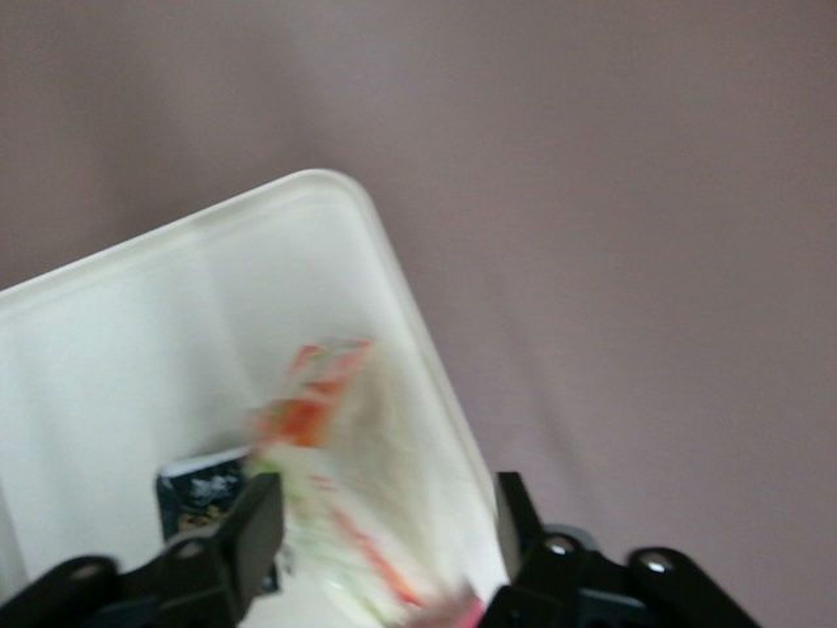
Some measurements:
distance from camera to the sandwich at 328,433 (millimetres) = 255
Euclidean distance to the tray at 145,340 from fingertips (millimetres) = 203
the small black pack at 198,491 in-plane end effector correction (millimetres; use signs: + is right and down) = [-102, 44]
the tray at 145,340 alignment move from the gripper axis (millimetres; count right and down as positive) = [-150, -21]
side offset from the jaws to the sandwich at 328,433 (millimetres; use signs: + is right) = -39
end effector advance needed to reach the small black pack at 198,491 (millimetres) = 85
